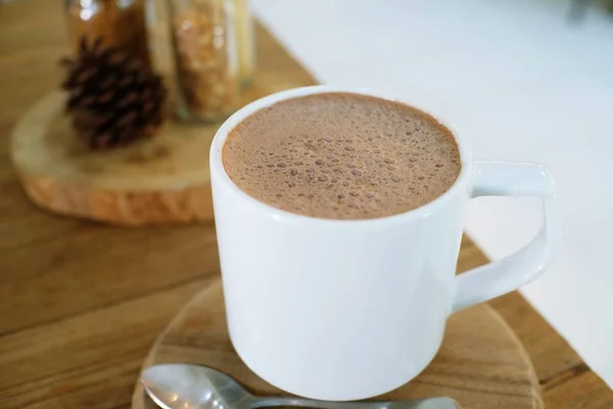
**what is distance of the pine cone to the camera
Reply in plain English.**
Measured from the camera, the pine cone is 52.2 centimeters away.

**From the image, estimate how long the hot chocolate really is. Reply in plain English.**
The physical length of the hot chocolate comes to roughly 8.1 centimeters.

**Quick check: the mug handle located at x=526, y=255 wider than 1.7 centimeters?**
Yes.

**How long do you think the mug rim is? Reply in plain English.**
The overall length of the mug rim works out to 8.7 centimeters.

